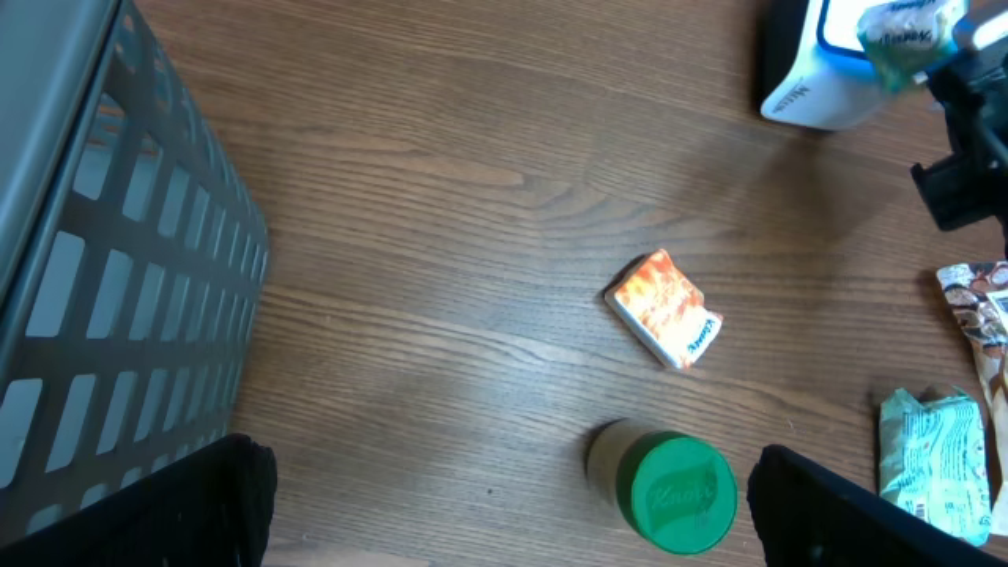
width of the packet @ (x=655, y=300) ... 5 centimeters
physical length of the packet @ (x=655, y=300) ... 8 centimeters
